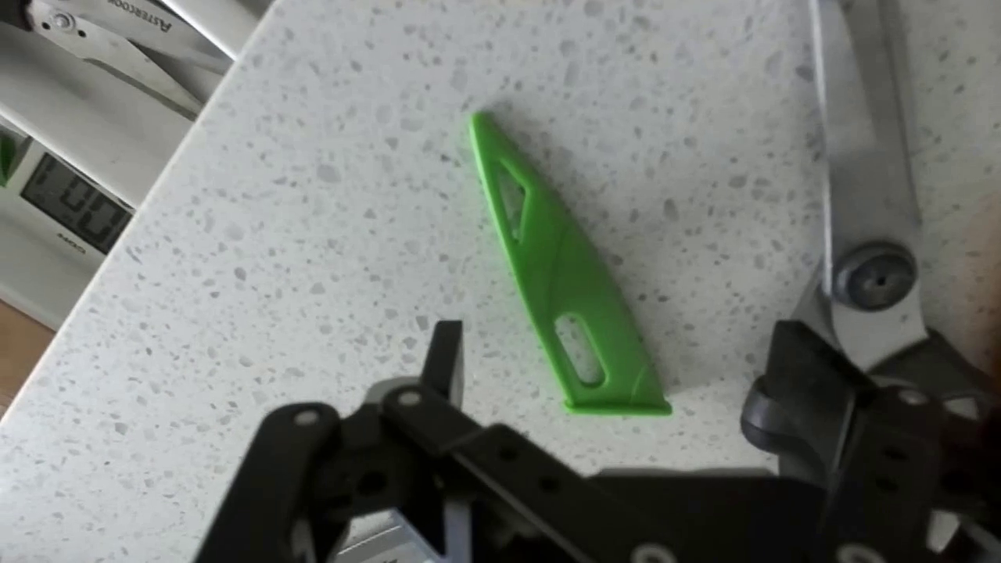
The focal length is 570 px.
Query: Quick check: width of the green blade cover at [567, 270]?
Result: 24 millimeters
Query: I want to know how far the scissors at [873, 188] is from the camera.
Result: 137 millimeters
Query: Please tell me the depth of the green blade cover at [567, 270] as seen from the camera.
Result: 154 millimeters
